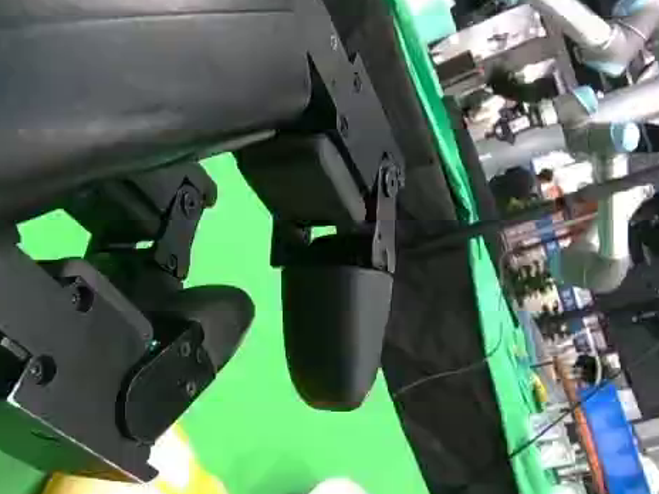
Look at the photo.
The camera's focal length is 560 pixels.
What's the camera's distance to the spot at (645, 433) (meters)? Reply in plain English. Estimated at 1.62 metres.
When you look at this picture and think about how far things are from the camera, which would you say is nearer, the spot at (652, 419) or the spot at (310, 418)? Reply in plain English. The spot at (310, 418), it seems.
How far is the spot at (411, 257) from where the picture was taken (meters)? Reply in plain English. Its depth is about 0.99 metres.
dist the spot at (411, 257) to the spot at (546, 389) (meters)? Reply in plain English. Somewhere around 0.66 metres.
how far the spot at (652, 419) from the spot at (628, 2)
Report lengths in meters. Reply in plain English. Best guess: 1.24 metres.
camera to the spot at (628, 2) distance pls
Report lengths in meters. Reply in plain English. About 1.57 metres from the camera.
What distance separates the spot at (500, 261) from the camera (meters)? Reply in plain English. 1.22 metres, roughly.
How much distance separates the camera from the spot at (546, 389) (meters)? Reply in plain English. Looks like 1.40 metres.
